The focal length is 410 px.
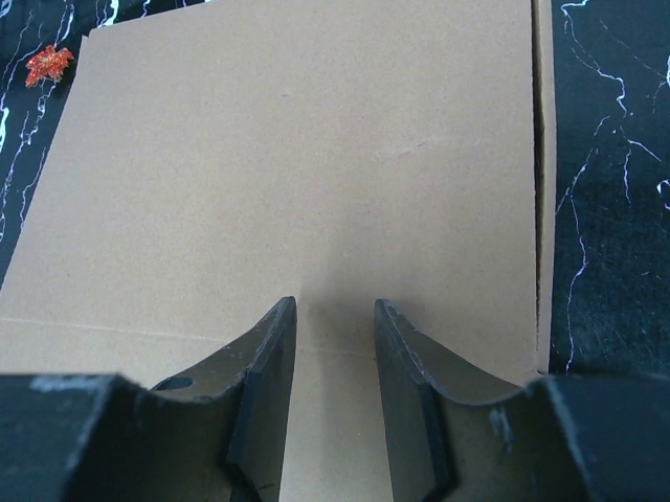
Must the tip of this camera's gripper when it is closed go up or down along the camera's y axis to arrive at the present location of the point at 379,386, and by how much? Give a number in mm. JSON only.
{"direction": "down", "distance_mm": 30}

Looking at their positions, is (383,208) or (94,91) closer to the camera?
(383,208)

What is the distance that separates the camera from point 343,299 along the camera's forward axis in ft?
0.539

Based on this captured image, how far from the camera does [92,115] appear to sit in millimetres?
236

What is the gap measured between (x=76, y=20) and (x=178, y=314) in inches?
13.36

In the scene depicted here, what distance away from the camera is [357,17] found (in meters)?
0.189

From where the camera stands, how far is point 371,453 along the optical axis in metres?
0.148

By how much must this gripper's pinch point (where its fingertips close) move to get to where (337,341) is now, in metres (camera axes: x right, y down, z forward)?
(0.001, 0.015, 0.013)

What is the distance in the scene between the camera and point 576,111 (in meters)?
0.209

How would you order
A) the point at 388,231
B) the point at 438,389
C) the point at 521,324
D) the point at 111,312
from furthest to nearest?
the point at 111,312 > the point at 388,231 > the point at 521,324 > the point at 438,389

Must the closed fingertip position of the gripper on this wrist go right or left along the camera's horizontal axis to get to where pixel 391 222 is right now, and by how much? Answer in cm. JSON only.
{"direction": "right", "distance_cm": 2.2}

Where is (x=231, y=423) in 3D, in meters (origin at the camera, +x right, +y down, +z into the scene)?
(-0.017, 0.026, 0.064)

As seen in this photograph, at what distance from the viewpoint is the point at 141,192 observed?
210 millimetres

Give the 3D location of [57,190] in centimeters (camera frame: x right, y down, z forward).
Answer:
(-16.1, -3.7, 23.2)

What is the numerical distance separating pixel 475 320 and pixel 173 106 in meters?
0.184

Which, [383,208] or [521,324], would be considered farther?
[383,208]

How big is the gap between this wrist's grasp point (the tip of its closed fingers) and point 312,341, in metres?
0.025

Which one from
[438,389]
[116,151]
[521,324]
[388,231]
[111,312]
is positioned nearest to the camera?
[438,389]

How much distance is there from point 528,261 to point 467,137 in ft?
0.176

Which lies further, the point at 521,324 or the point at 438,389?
the point at 521,324

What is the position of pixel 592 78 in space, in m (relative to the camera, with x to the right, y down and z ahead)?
(0.131, -0.091, 0.209)

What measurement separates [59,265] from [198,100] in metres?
0.115

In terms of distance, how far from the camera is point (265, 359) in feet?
0.299

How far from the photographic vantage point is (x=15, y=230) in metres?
0.342

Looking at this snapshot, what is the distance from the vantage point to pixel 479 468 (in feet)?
0.165

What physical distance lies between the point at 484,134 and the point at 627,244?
0.096m

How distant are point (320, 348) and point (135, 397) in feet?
0.419
